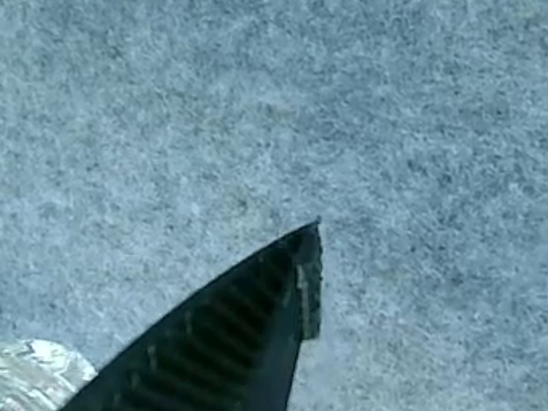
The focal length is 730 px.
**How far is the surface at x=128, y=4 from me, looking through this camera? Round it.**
~9 in

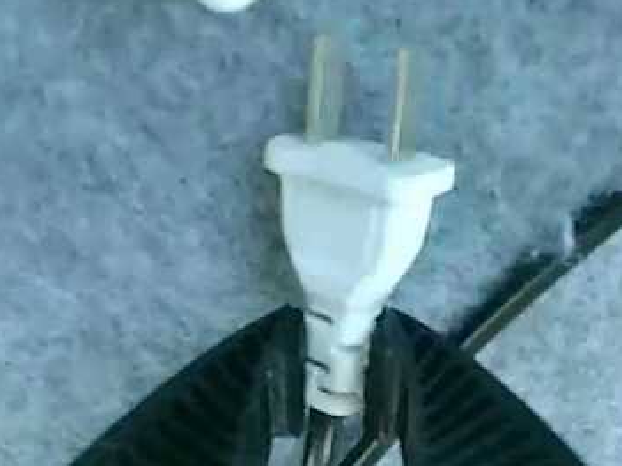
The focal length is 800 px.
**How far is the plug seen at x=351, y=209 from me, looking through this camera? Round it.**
~4 in

